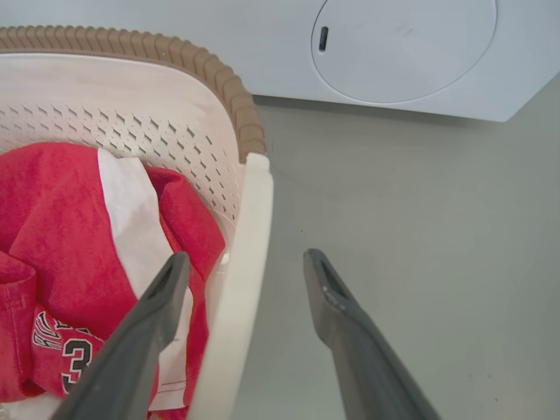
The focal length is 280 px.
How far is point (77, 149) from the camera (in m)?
0.195
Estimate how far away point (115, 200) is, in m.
0.177
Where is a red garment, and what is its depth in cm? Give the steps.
Position in the image: (20, 290)
Edges: (36, 394), (80, 145)
Size in pixels = sqrt((80 - 36)^2 + (394 - 145)^2) = 253 px
Actual size ≈ 16.7 cm
Distance = focal length * actual size / size in pixels = 280 * 16.7 / 253 = 18.5 cm
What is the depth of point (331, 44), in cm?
21.4
